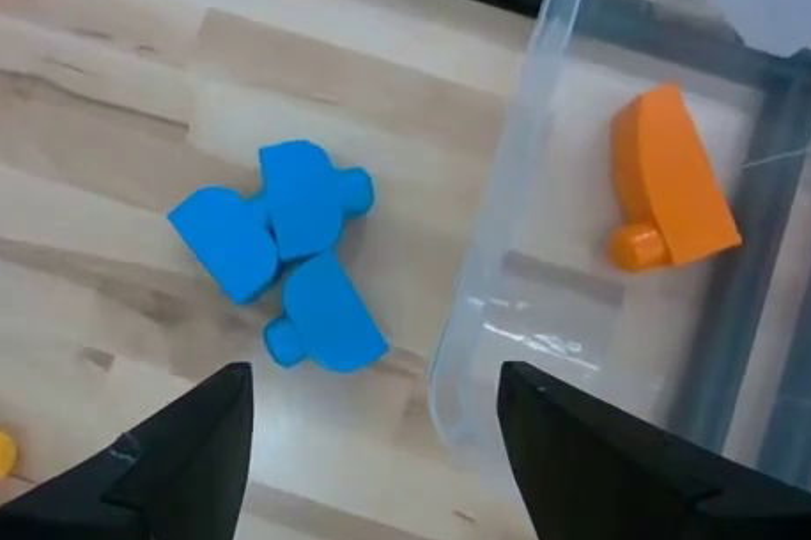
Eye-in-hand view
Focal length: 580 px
> The orange block at <679, 229>, left or right of the fingertips, and how much? Answer in cm.
17.4cm to the right.
> If you want to line up with the blue block at <324, 330>, is it a left or a right move?
Left.
> What's the forward offset of the orange block at <679, 229> from the fingertips along the tool axis? Answer in cm.
20.5cm.
> What's the distance to the blue block at <324, 330> from the camera position? Answer in cm.
31.0cm.
